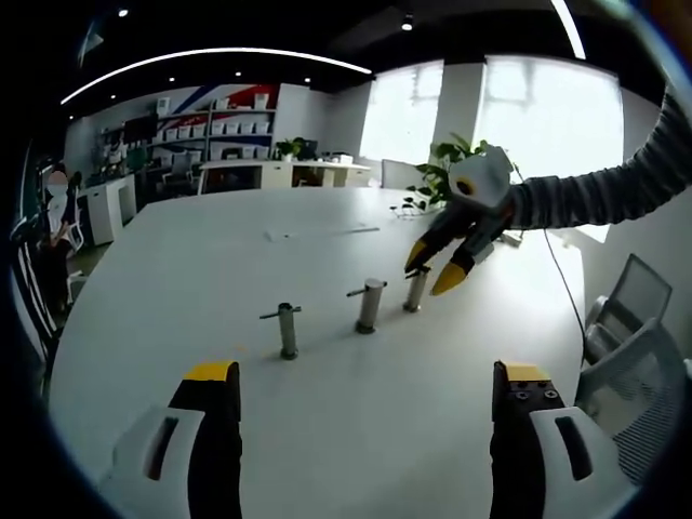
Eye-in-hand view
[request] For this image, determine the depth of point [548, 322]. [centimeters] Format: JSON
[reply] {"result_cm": 31.9}
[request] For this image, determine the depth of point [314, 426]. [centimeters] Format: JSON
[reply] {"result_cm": 15.1}
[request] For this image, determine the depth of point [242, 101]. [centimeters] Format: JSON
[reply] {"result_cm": 371.6}
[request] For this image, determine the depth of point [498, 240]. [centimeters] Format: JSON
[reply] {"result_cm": 76.9}
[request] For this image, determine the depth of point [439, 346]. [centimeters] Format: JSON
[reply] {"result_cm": 25.7}
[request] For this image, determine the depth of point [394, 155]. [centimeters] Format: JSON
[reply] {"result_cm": 352.6}
